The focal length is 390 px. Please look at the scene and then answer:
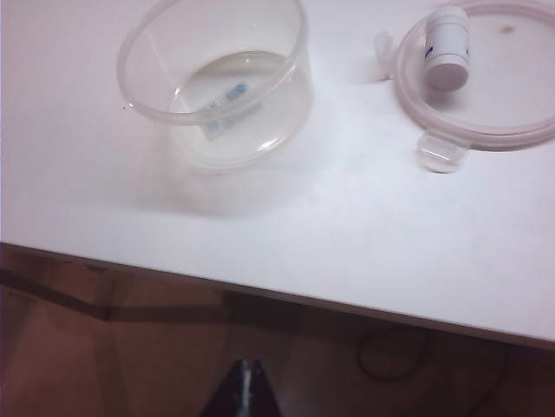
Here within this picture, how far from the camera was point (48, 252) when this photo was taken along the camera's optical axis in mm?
338

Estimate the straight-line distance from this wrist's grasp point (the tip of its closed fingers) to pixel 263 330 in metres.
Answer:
0.964

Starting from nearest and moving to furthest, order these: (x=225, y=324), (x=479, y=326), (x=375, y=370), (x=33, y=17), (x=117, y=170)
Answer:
(x=479, y=326), (x=117, y=170), (x=33, y=17), (x=375, y=370), (x=225, y=324)

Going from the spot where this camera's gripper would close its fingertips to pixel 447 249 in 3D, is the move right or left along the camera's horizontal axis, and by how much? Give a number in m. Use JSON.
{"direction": "right", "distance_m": 0.119}

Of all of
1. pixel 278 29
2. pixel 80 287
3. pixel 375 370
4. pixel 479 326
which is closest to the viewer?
pixel 479 326

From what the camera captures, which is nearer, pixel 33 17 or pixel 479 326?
pixel 479 326

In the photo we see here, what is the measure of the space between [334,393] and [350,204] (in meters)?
0.765

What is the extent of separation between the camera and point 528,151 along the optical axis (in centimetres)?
28.5

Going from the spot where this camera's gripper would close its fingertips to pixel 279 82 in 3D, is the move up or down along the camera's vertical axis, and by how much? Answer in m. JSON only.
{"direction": "up", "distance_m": 0.124}

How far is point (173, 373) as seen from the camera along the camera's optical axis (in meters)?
1.012

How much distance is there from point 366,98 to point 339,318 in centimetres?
75.7

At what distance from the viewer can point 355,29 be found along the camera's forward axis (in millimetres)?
381

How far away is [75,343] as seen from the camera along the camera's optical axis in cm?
110.7

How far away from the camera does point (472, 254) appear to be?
25.9cm

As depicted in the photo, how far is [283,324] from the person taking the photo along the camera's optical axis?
1.015 metres

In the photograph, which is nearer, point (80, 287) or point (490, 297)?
point (490, 297)

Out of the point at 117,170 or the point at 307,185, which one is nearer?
the point at 307,185

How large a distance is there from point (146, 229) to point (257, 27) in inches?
8.74

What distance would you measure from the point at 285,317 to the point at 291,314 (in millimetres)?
18

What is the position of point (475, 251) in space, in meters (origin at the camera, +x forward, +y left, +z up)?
(0.259, -0.126, -0.029)

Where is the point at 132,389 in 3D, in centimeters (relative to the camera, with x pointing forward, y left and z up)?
(101.5, 38.5, -46.6)

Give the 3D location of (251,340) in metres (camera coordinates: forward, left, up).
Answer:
(1.012, 0.080, -0.342)

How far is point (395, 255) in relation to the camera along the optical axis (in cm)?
26.9

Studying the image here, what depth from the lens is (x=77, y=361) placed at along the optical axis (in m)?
1.081

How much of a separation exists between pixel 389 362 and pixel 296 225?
75.9 centimetres

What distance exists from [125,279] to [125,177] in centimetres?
90.9

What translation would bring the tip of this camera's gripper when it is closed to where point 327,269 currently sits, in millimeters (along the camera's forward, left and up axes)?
(179, -40, -6)
